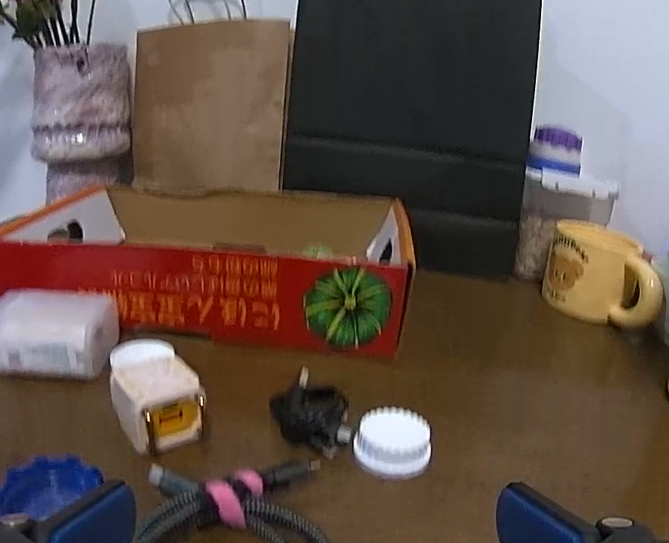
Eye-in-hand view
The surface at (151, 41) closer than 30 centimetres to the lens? no
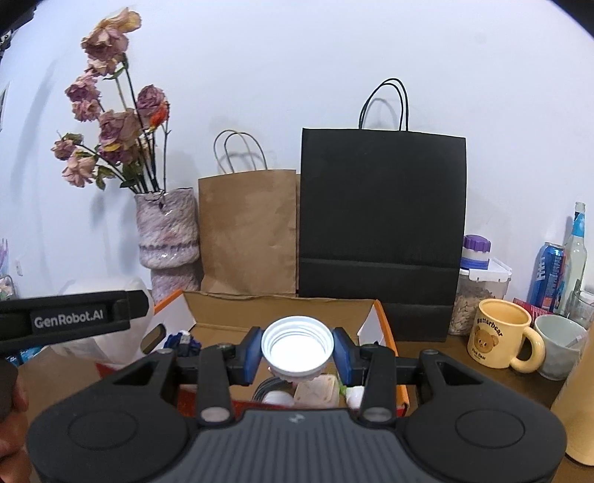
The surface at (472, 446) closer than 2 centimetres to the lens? no
